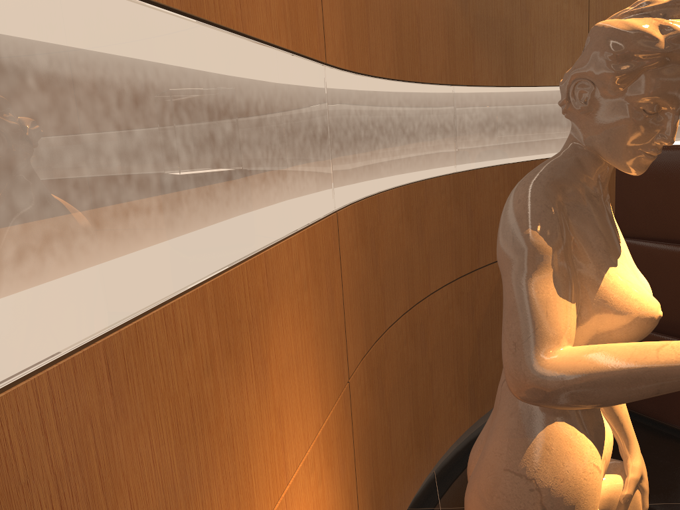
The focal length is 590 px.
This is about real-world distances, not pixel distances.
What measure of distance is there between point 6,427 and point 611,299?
2.68 ft

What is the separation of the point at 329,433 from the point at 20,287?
112cm

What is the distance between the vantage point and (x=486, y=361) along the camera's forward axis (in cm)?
320

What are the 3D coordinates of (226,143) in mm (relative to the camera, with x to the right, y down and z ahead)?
(-196, -191, 1013)

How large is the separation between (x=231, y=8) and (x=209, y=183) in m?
0.33

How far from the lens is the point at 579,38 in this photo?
345cm

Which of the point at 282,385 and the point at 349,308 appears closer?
the point at 282,385

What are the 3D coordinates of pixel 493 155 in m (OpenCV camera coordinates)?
(0.80, -0.52, 3.08)

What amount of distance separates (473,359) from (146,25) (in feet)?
8.63

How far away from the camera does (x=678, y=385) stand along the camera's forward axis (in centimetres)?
77

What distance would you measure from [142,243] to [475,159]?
242cm

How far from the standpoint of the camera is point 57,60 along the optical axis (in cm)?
63

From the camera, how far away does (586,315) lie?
3.00ft

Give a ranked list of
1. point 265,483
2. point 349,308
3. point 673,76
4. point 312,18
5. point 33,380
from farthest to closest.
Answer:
point 349,308
point 312,18
point 265,483
point 673,76
point 33,380

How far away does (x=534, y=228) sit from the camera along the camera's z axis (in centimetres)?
88

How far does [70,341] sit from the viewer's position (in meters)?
0.64

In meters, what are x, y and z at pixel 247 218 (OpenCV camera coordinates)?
(-0.17, -0.07, 1.09)

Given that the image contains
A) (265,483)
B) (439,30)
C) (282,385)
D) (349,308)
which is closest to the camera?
(265,483)

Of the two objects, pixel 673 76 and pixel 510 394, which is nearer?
pixel 673 76

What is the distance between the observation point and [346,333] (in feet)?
5.76

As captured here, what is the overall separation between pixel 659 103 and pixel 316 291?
2.82 feet

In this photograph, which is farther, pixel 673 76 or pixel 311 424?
pixel 311 424

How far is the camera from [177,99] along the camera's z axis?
861 millimetres
